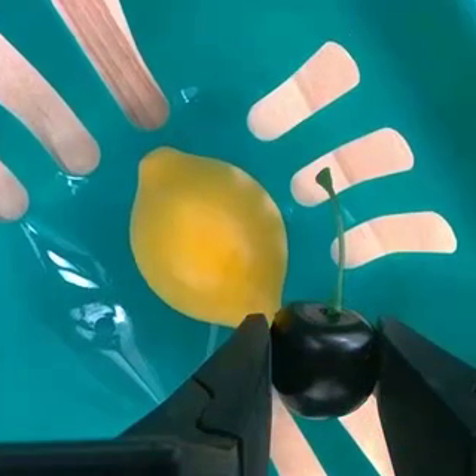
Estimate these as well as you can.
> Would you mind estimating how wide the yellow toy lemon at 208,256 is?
5.3cm wide.
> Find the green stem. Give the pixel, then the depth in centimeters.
338,256, 17.0cm
